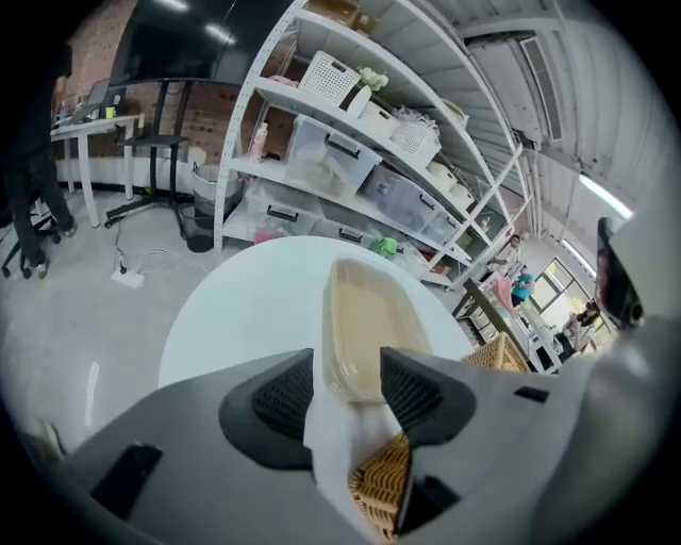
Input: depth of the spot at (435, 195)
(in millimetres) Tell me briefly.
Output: Roughly 1325 millimetres from the viewpoint.
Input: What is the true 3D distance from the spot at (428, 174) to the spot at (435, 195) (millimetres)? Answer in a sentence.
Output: It comes to 512 millimetres.
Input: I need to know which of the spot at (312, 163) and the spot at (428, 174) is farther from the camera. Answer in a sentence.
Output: I think the spot at (428, 174).
